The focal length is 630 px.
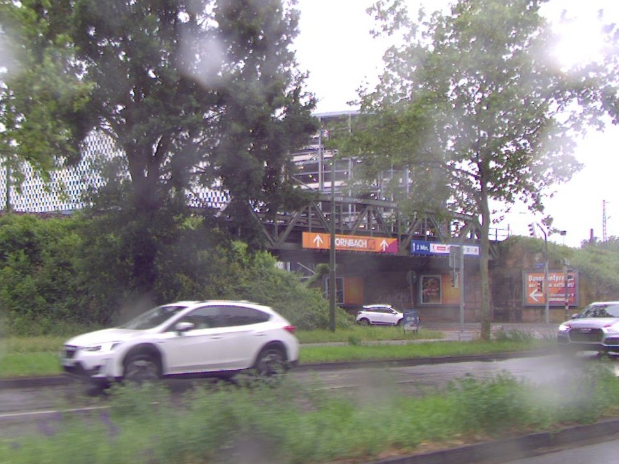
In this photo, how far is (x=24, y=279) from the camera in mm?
24256

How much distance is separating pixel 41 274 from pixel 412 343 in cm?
1556

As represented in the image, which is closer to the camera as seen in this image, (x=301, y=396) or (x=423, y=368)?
(x=301, y=396)

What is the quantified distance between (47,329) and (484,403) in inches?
772

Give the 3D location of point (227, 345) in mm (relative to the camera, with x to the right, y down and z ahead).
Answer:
(-1459, 1933, 10980)

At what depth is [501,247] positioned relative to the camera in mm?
57062

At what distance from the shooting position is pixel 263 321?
38.4 ft

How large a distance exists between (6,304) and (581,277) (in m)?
45.6

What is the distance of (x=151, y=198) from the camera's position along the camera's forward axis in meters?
26.5

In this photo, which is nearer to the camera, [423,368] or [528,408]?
[528,408]

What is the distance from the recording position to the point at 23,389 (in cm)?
1082

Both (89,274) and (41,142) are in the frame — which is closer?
(41,142)

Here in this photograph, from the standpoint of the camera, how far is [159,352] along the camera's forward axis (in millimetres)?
10146

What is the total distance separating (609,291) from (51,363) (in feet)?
167

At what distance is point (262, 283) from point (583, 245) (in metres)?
41.4

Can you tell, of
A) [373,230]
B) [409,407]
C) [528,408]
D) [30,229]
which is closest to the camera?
[409,407]

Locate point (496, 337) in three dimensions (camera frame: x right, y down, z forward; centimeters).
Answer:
(610, 344, 2221)

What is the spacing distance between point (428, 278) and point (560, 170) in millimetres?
32540

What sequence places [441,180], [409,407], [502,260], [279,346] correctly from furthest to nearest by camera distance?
[502,260] → [441,180] → [279,346] → [409,407]

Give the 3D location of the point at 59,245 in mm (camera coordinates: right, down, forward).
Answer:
(-11939, 527, 28577)

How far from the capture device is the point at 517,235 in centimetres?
5630

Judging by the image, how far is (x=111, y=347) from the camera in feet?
32.9

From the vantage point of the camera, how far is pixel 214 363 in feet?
35.7
